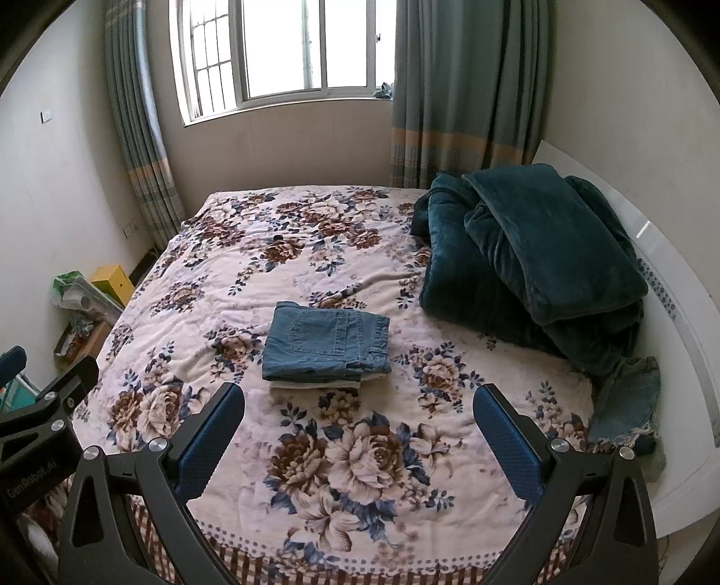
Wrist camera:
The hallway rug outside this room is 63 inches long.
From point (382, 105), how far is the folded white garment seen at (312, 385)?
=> Approximately 64.6 inches
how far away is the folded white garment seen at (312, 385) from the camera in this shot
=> Approximately 27.4 inches
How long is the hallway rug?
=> 63 inches
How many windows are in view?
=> There is one window in view.
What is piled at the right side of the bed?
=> It is a thick, dark teal blanket.
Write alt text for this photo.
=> A robot's grippers reach over a bed with a flowery cover in a room with a curtained window.
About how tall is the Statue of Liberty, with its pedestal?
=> It is about 93 meters tall from the ground to the torch.
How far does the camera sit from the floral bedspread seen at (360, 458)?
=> Approximately 24.4 inches
